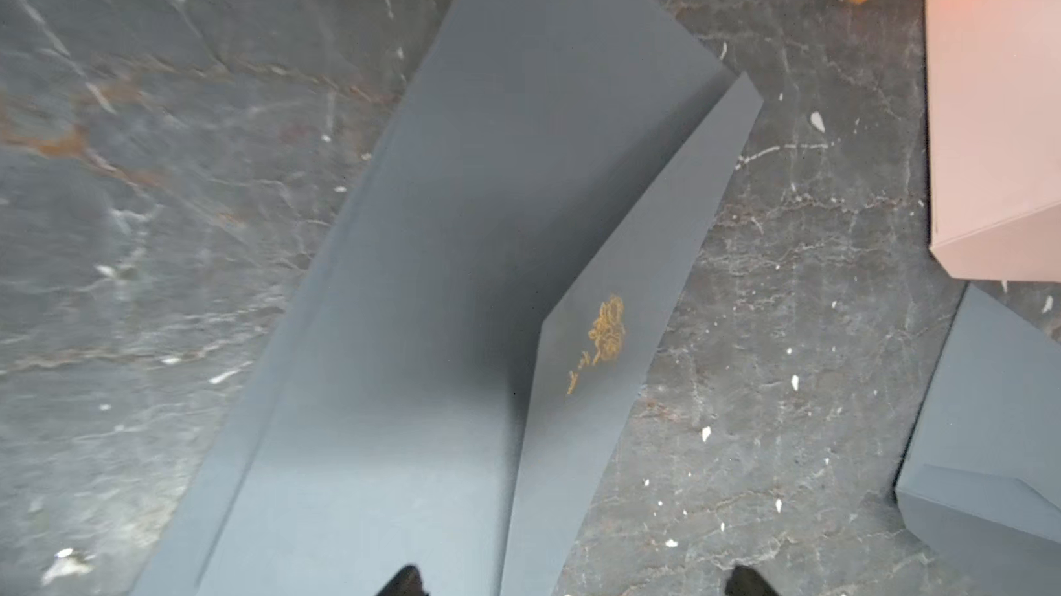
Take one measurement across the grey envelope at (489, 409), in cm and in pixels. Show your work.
True span ≈ 11.6 cm
Edges: (293, 303), (604, 471)
Apparent span = √((604 − 293)² + (471 − 303)²) = 353 px
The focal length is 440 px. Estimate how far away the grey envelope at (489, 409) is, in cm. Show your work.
Distance = focal length × true span / apparent span = 440 × 11.6 / 353 = 14.5 cm
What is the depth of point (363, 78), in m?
0.126
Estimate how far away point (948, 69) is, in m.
0.203
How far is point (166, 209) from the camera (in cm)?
11.5
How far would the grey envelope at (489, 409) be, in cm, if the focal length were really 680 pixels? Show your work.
Distance = focal length × true span / apparent span = 680 × 11.6 / 353 = 22.3 cm
